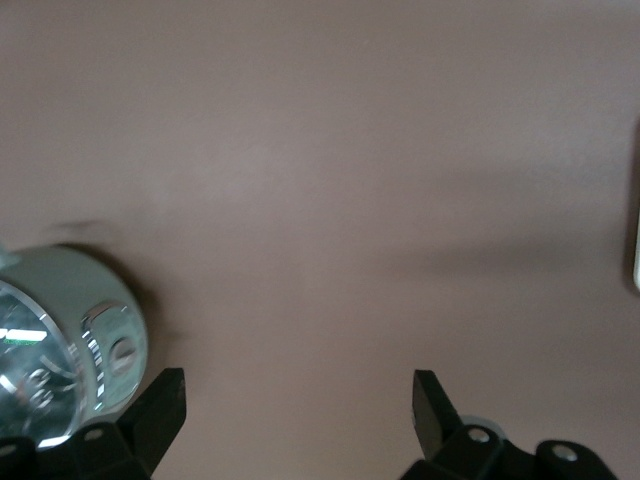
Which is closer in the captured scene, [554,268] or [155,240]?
[554,268]

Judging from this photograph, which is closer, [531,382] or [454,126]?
[454,126]

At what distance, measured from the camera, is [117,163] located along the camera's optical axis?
0.49m

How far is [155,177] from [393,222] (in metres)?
0.30

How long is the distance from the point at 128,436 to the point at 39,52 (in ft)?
1.83

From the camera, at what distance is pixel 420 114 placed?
1.450ft

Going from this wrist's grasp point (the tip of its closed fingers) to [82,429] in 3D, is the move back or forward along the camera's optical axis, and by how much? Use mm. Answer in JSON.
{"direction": "back", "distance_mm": 53}

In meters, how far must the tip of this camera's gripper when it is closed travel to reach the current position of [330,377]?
0.36

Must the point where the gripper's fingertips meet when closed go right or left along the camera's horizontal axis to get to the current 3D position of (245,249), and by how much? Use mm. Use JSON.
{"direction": "left", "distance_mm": 88}

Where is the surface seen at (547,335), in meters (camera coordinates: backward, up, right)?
(-0.464, -0.110, 0.271)

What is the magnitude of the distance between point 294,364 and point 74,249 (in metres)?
0.34

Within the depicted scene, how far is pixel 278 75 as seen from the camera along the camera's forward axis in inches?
17.87

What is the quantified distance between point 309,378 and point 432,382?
0.40 metres

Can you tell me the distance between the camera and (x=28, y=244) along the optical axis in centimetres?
52.7

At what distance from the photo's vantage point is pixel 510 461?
0.10 meters

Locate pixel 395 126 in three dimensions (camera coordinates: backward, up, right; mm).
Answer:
(-447, 136, 84)

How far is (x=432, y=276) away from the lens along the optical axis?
47.0 centimetres

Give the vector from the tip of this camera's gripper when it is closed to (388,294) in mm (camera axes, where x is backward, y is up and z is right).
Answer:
(-315, 0, 91)

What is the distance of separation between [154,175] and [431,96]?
35.1cm

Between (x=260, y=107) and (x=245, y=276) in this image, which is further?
(x=245, y=276)

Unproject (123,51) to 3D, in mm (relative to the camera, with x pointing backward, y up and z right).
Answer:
(-471, 236, -245)

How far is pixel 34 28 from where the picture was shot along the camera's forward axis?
1.572 feet

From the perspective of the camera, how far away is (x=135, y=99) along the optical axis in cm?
47.8

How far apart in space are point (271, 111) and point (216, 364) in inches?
13.28

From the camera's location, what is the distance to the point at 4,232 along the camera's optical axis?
528mm
